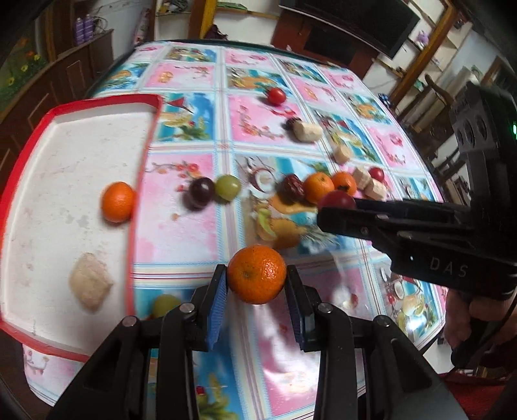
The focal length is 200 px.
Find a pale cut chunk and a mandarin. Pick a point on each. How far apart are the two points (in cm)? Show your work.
Pale cut chunk: at (90, 284), depth: about 9.7 cm
Mandarin: at (256, 275), depth: about 10.2 cm
Gap in the image plane: about 11.7 cm
Depth gap = 10.2 - 9.7 = 0.5 cm
Distance = sqrt(gap in the image plane^2 + depth gap^2) = sqrt(11.7^2 + 0.5^2) = 11.7 cm
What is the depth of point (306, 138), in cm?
25.1
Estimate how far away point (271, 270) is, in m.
0.106
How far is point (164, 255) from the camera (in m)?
0.155
